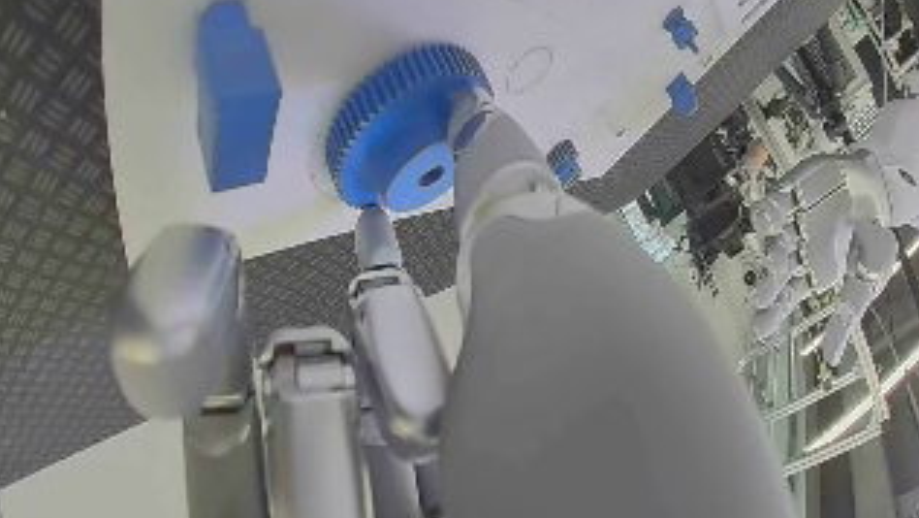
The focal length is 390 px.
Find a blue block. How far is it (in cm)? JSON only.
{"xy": [239, 94], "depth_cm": 5.6}
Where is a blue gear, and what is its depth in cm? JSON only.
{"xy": [385, 141], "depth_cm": 11.5}
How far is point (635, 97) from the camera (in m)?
0.26
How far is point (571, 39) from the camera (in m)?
0.15
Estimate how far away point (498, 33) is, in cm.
12.4
